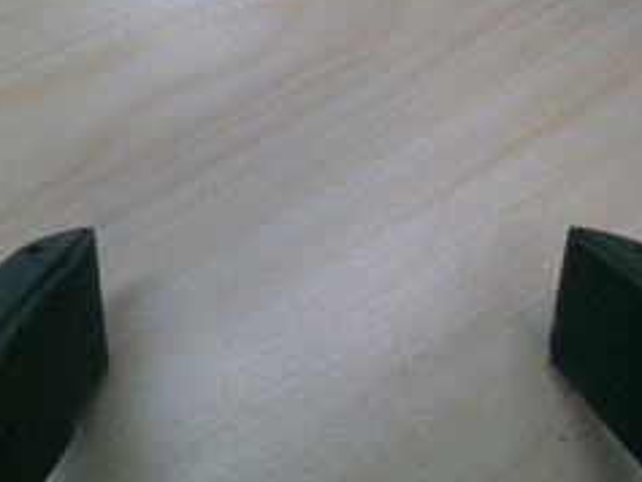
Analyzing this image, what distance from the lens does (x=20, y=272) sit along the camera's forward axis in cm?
7.3

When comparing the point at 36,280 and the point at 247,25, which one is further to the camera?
the point at 247,25

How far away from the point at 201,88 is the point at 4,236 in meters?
0.053

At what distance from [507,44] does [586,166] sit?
0.037m

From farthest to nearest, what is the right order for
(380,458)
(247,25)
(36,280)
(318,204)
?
(247,25)
(318,204)
(380,458)
(36,280)

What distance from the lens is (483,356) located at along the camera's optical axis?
10.8 cm

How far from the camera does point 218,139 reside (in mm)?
125

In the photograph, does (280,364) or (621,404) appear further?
(280,364)

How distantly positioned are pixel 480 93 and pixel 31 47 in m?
0.106

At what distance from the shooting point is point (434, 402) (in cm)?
10.3

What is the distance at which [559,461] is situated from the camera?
0.329ft

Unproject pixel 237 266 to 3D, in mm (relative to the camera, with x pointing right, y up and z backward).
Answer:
(-16, -5, -112)

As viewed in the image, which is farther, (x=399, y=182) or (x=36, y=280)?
(x=399, y=182)

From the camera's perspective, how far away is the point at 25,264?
0.075 metres

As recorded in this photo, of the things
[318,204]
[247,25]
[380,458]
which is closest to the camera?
[380,458]

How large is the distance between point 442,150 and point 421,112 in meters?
0.011

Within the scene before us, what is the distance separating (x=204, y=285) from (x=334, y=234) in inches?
1.07

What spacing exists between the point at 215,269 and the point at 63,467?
0.042 meters

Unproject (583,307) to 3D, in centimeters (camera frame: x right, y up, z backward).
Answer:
(3.8, -0.9, -8.8)

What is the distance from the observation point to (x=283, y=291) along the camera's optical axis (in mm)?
110

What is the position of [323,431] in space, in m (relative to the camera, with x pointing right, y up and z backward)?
(0.000, -0.032, -0.099)

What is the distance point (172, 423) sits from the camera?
0.320ft

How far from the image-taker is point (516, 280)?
11.5cm
